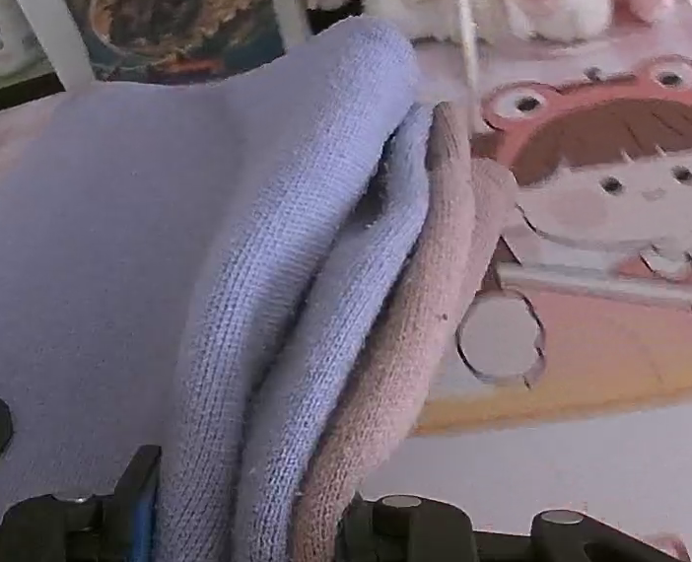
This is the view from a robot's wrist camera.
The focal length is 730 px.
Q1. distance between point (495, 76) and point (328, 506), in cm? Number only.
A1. 35.7

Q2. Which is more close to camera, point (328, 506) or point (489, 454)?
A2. point (328, 506)

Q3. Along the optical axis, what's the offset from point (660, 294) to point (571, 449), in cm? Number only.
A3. -3.7

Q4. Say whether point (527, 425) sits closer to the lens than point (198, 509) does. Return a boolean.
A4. False

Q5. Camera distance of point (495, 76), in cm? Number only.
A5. 41.5

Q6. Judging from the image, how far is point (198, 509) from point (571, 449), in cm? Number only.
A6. 16.8

